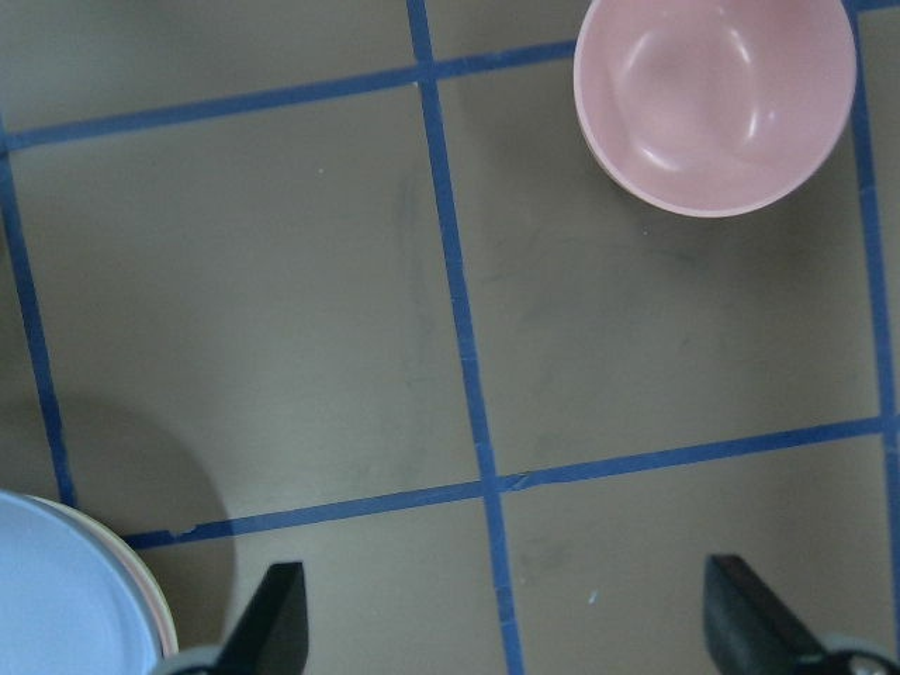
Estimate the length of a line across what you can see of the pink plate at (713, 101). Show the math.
True size: about 13.1 cm
Edges: (577, 108), (848, 108)
Apparent size = 848 - 577 = 271 px
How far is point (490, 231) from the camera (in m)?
0.370
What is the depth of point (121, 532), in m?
0.379
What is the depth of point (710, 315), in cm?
37.5
